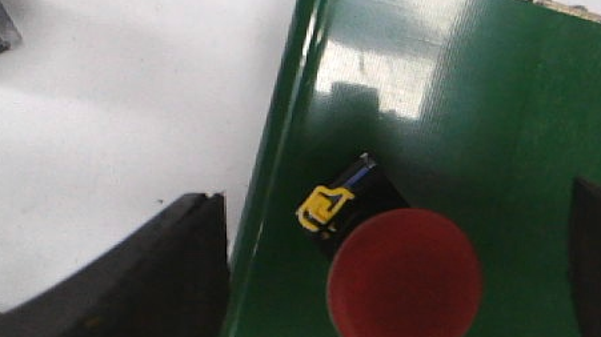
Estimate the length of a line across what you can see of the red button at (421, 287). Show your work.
Real span ≈ 4.1 cm
Edges: (328, 287), (481, 287)
Apparent span = 481 − 328 = 153 px
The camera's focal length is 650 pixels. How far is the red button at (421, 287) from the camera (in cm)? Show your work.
Depth = focal length × real span / apparent span = 650 × 4.1 / 153 = 17.4 cm
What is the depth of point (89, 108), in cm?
27.3
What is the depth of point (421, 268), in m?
0.168
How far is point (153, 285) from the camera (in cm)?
8.7
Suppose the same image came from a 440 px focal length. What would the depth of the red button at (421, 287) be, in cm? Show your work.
Depth = focal length × real span / apparent span = 440 × 4.1 / 153 = 11.8 cm
